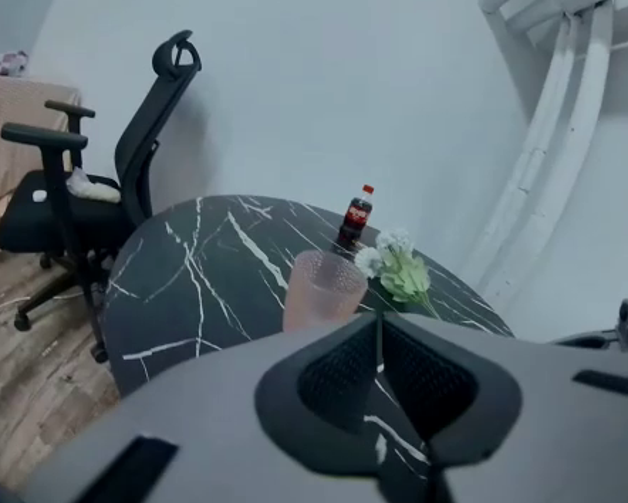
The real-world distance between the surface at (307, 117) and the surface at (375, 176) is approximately 16.0 inches.
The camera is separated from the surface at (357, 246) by 22.6 inches.
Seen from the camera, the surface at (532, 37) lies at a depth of 15.2 inches.
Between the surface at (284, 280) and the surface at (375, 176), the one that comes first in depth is the surface at (284, 280).
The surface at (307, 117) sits 32.5 inches from the camera.
